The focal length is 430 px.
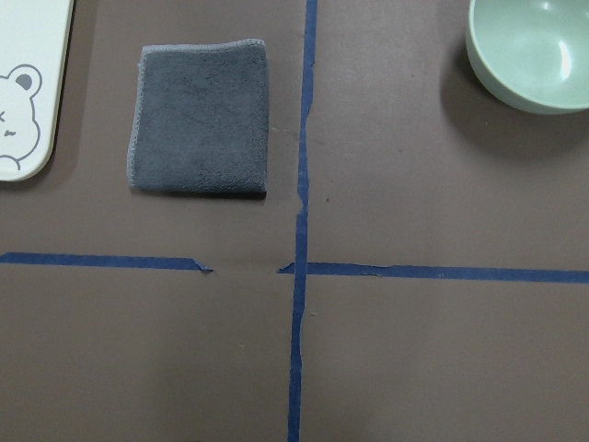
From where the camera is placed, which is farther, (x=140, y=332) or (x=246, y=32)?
(x=246, y=32)

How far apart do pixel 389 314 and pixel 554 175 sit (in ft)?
0.579

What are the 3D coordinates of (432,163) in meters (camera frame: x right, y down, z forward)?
(0.114, -0.047, 0.355)

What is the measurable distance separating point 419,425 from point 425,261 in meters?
0.128

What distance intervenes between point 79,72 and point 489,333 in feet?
1.370

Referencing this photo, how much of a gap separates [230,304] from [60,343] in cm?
14.8

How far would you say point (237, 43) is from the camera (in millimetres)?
359

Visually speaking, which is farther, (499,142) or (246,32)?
(246,32)

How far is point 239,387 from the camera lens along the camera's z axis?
344 mm

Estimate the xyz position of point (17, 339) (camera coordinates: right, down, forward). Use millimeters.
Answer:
(-236, 102, 360)

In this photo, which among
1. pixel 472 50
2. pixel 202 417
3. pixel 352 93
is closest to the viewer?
pixel 472 50

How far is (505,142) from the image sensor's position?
354mm

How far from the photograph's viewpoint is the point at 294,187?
1.182 ft

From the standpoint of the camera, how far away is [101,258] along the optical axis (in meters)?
0.363

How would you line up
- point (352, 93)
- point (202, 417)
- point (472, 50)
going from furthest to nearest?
point (352, 93) → point (202, 417) → point (472, 50)

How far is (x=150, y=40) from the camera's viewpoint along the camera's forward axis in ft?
1.263

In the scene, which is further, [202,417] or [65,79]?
[65,79]

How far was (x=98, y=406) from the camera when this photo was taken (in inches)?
13.74

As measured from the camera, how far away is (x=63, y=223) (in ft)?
1.211

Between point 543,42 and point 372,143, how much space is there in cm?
16.7

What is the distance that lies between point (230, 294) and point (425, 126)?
216 mm

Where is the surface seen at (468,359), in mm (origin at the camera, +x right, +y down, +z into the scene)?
(137, 110, 335)

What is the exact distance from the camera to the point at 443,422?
1.086ft
